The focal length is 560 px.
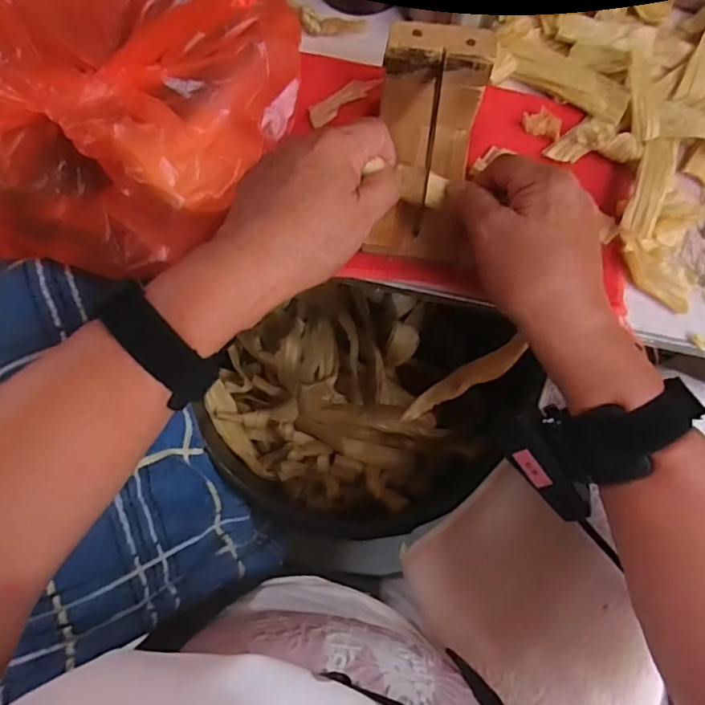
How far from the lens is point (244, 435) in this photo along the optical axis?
0.543 meters

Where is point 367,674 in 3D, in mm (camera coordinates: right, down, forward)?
(7, 160, 279)

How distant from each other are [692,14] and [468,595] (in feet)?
1.406

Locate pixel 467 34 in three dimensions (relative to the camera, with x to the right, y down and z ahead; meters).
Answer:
(0.063, -0.174, 0.307)

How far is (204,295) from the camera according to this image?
0.866 feet

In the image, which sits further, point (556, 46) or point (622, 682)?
point (556, 46)

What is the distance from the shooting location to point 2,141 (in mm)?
344

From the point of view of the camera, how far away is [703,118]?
357 millimetres

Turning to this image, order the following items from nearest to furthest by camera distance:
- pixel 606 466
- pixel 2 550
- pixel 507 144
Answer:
pixel 2 550 → pixel 606 466 → pixel 507 144

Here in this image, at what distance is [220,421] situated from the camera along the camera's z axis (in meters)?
0.525

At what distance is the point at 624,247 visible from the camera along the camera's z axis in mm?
352

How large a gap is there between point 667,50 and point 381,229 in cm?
24.0

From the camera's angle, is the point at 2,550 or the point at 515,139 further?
the point at 515,139

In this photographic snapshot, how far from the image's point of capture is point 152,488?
0.394 meters

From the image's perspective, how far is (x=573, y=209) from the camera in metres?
0.287

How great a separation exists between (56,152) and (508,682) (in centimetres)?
43.5

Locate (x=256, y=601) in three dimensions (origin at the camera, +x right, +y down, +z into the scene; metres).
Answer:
(-0.062, 0.161, 0.364)

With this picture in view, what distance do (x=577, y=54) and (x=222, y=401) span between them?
0.395 meters

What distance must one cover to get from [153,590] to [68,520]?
14.0cm

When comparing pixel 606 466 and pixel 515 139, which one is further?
pixel 515 139

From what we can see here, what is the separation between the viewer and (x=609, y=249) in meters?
0.358

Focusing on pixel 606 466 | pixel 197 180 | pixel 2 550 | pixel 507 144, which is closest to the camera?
pixel 2 550

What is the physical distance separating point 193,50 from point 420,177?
15.1cm
